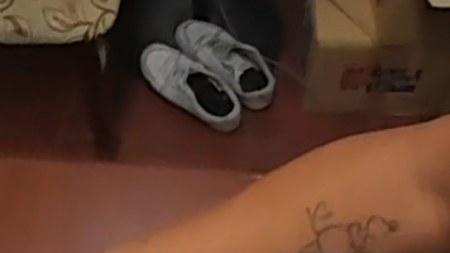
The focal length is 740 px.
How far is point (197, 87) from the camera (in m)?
1.539
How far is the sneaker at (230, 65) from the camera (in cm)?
160.6
